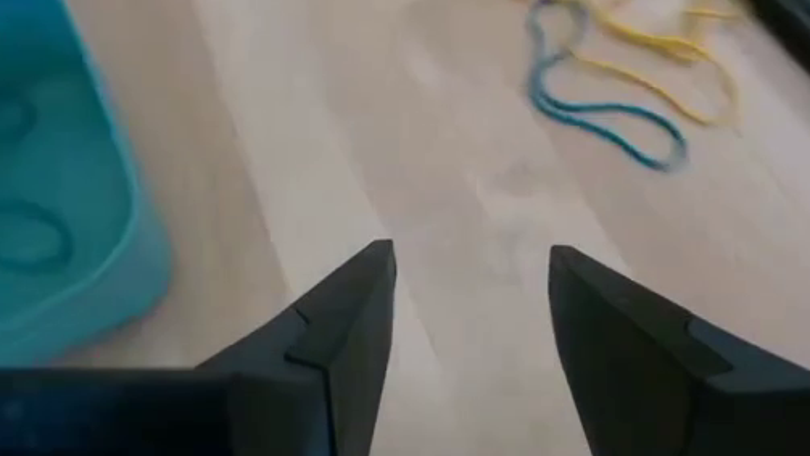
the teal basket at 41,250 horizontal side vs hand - Left
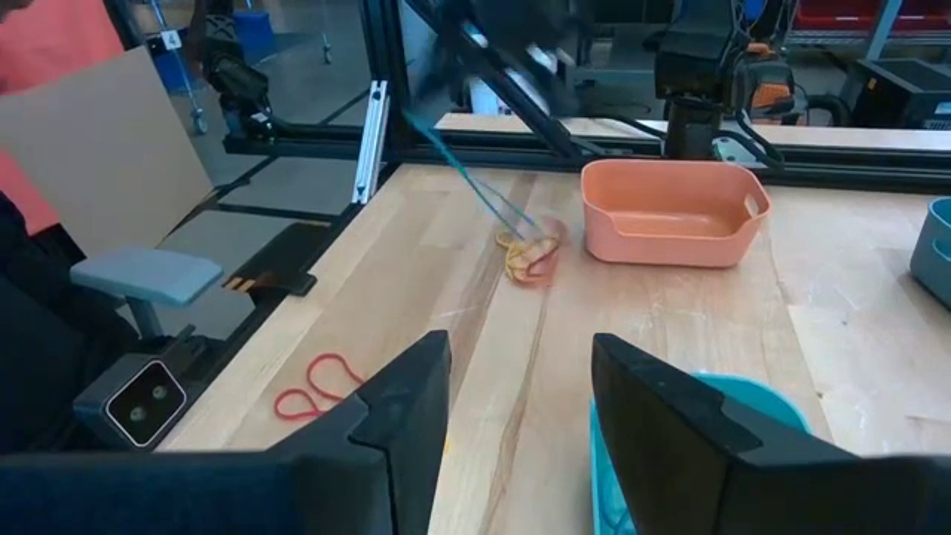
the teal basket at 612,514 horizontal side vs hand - Right
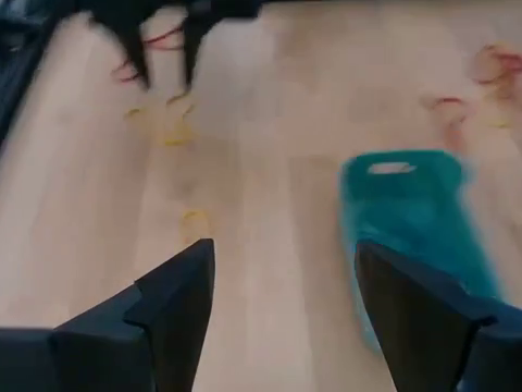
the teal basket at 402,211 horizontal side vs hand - Right
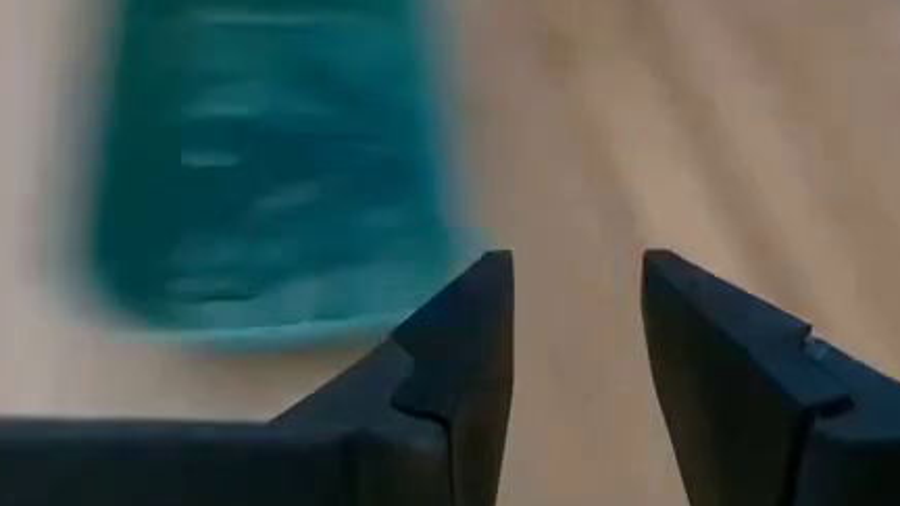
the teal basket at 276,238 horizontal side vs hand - Left
